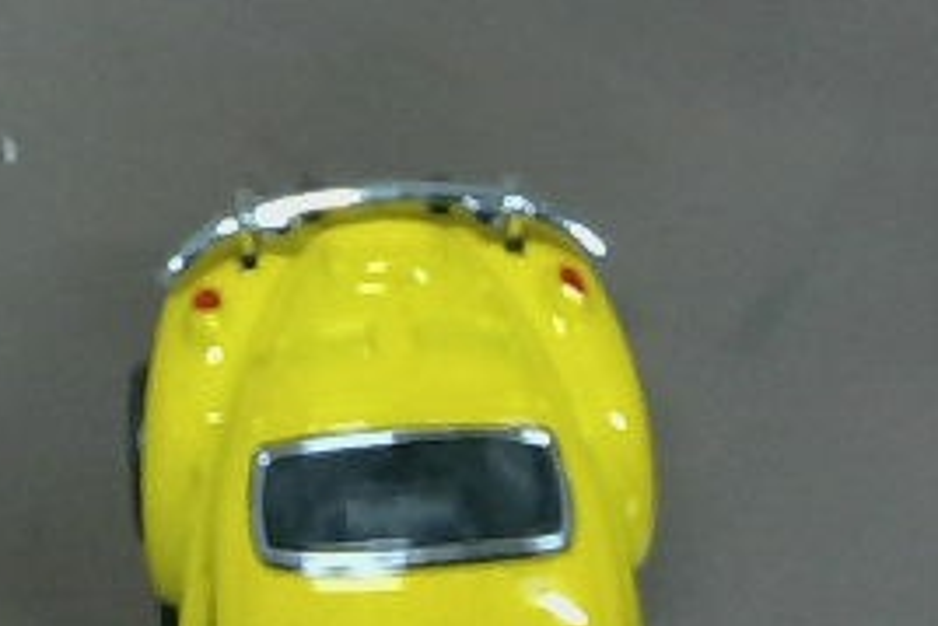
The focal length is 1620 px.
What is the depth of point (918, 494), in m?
0.170
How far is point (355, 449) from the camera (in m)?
0.135
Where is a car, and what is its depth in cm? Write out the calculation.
Pixel: (393, 435)
Edge pixels: (156, 594), (636, 591)
Apparent span = √((636 − 156)² + (594 − 591)²) = 480 px
True span ≈ 4.2 cm
Distance = focal length × true span / apparent span = 1620 × 4.2 / 480 = 14.2 cm
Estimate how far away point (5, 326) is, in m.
0.166
